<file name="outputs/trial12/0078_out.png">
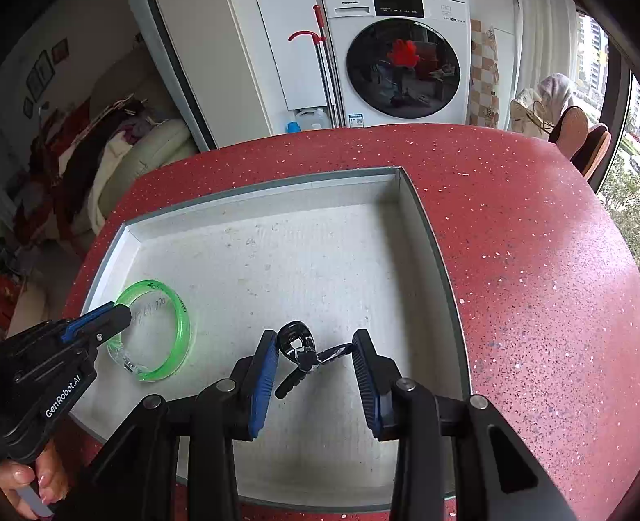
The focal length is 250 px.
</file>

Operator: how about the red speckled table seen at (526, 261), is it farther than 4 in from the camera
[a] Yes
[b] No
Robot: [a]
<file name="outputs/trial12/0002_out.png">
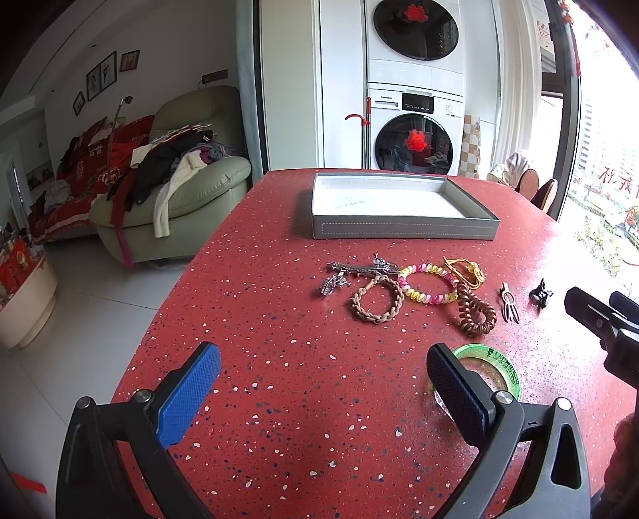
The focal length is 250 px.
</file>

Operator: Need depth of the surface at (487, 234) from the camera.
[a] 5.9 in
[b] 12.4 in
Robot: [b]
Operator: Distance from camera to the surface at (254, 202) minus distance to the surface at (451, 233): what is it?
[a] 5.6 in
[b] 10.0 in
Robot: [a]
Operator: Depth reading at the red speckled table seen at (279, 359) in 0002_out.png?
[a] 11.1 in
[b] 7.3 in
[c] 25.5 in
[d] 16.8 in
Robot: [b]
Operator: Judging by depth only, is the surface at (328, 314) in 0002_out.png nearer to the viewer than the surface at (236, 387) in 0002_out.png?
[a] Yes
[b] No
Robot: [b]
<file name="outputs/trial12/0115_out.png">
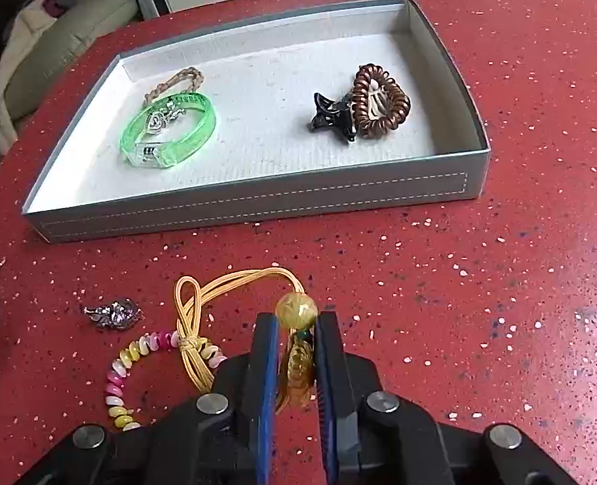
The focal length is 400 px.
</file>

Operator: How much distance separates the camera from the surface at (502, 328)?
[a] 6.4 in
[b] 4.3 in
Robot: [a]
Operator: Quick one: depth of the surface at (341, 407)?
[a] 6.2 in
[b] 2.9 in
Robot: [b]
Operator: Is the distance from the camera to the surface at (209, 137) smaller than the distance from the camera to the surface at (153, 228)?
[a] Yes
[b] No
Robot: [b]
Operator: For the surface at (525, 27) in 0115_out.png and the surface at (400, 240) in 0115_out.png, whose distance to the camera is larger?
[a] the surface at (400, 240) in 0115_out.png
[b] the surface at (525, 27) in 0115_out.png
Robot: [b]
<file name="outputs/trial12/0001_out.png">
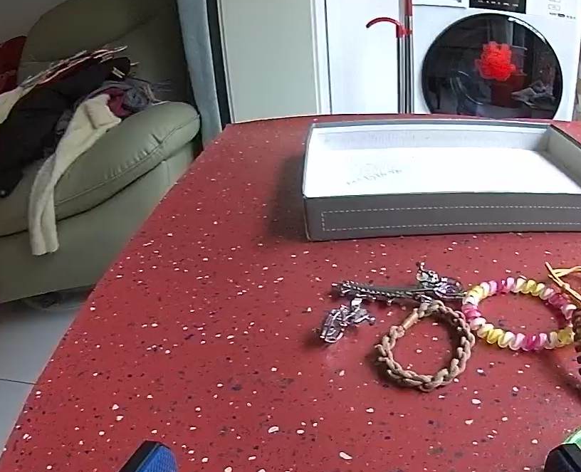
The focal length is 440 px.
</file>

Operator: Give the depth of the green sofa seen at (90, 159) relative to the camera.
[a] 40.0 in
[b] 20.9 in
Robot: [a]
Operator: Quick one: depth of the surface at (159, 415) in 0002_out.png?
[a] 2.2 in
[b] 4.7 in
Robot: [a]
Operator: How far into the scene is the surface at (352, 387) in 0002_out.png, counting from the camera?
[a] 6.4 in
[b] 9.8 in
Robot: [a]
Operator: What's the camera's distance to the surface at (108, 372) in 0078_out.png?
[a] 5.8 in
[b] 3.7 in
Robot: [a]
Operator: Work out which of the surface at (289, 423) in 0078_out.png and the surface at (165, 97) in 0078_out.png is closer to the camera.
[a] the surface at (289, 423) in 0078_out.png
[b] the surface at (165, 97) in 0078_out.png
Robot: [a]
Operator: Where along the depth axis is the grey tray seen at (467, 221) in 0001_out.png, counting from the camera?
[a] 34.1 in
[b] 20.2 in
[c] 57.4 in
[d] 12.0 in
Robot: [d]
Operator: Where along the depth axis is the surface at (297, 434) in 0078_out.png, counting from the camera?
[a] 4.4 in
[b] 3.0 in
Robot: [a]
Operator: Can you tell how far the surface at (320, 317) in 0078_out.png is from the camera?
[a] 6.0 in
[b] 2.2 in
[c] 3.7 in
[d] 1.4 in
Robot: [a]
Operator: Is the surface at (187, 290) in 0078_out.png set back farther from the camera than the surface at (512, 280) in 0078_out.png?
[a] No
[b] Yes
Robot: [b]
